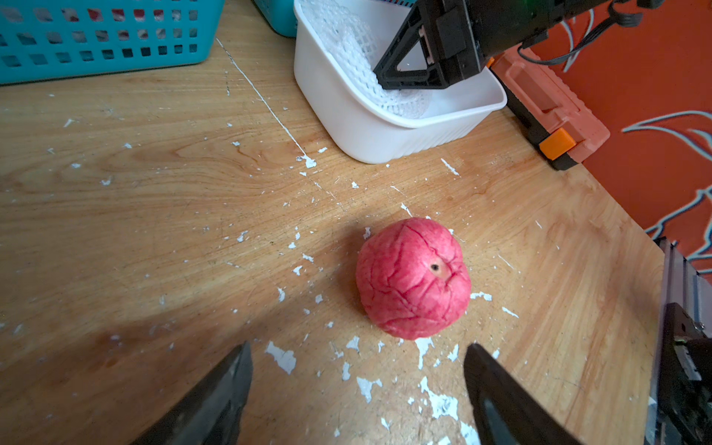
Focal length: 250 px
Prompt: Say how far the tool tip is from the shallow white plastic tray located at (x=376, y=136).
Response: Roughly 15.5 cm.

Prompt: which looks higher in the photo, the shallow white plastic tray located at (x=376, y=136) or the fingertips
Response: The shallow white plastic tray located at (x=376, y=136).

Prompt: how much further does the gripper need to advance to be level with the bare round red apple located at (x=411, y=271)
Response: Roughly 4.4 cm.

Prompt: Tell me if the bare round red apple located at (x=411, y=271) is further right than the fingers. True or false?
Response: True.

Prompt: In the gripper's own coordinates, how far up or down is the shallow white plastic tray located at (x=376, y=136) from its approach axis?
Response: 5.0 cm up.

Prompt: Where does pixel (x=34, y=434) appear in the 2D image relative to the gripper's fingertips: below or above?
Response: Below.

